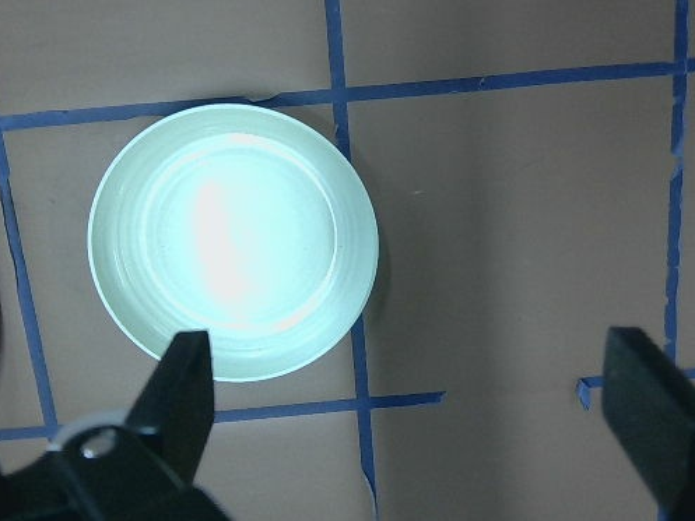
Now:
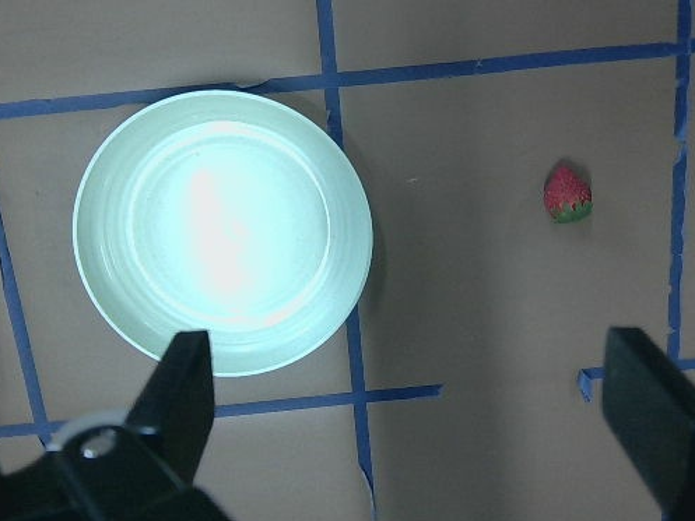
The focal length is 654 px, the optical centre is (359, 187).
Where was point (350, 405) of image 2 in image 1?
[353, 411]
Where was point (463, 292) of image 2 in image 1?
[465, 302]
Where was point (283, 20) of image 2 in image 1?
[294, 36]
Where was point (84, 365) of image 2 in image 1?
[95, 369]
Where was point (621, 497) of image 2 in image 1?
[618, 505]
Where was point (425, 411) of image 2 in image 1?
[427, 418]
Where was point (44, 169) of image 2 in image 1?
[59, 178]
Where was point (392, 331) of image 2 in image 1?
[395, 339]
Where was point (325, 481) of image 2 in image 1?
[328, 485]
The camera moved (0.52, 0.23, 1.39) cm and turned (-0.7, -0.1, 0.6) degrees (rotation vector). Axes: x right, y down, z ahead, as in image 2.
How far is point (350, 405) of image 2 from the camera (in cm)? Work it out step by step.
Same point in image 1: (353, 411)
Lens distortion: small
Without the rotation = (353, 411) rotated by (0.7, 0.1, -0.6) degrees = (356, 402)
Disparity in x = 356 - 350 = 6 px, too small to triangulate
Estimated depth ~ 49.6 cm
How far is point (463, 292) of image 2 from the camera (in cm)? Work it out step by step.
Same point in image 1: (465, 302)
Lens distortion: small
Without the rotation = (465, 302) rotated by (0.7, 0.1, -0.6) degrees = (467, 293)
Disparity in x = 467 - 463 = 4 px, too small to triangulate
Estimated depth ~ 47.7 cm
